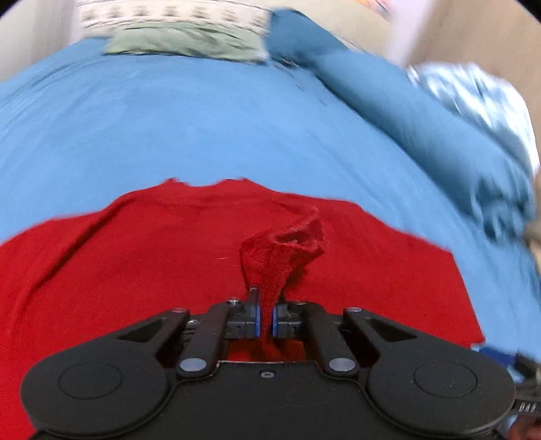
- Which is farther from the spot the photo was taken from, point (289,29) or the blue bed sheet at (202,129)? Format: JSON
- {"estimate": "point (289,29)"}
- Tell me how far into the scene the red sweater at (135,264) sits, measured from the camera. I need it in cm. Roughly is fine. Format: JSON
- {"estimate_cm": 16}
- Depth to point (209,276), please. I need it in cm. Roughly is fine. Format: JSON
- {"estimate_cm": 18}
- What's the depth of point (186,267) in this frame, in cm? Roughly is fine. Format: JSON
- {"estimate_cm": 18}
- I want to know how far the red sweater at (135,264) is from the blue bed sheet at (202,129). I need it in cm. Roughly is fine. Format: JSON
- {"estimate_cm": 25}
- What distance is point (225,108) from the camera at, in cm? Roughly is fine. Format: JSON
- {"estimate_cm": 41}
